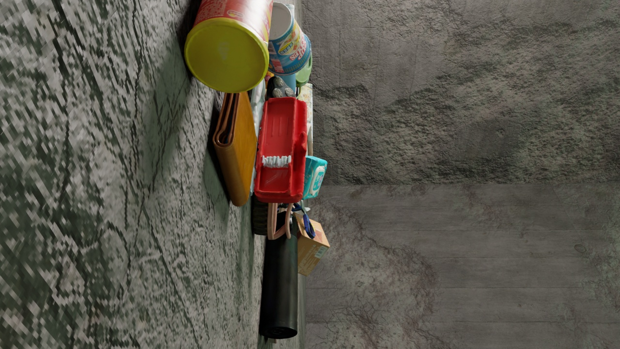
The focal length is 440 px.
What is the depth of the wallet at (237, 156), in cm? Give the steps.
Edge pixels: (226, 93), (244, 204)
True span parallel to the image plane ≈ 13.5 cm
Span in the image = √((244 - 226)² + (204 - 93)²) = 112 px
Depth = focal length × true span / span in the image = 440 × 13.5 / 112 = 53.0 cm
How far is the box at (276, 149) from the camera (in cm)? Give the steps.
Edge pixels: (286, 96), (277, 203)
True span parallel to the image plane ≈ 16.7 cm
Span in the image = √((286 - 277)² + (203 - 96)²) = 107 px
Depth = focal length × true span / span in the image = 440 × 16.7 / 107 = 68.7 cm
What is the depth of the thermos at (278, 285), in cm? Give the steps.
Edge pixels: (292, 218), (287, 338)
True span parallel to the image plane ≈ 23.4 cm
Span in the image = √((292 - 287)² + (338 - 218)²) = 120 px
Depth = focal length × true span / span in the image = 440 × 23.4 / 120 = 85.8 cm
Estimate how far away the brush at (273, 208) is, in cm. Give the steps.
Edge pixels: (280, 157), (280, 237)
True span parallel to the image plane ≈ 13.5 cm
Span in the image = 237 - 157 = 80 px
Depth = focal length × true span / span in the image = 440 × 13.5 / 80 = 74.2 cm
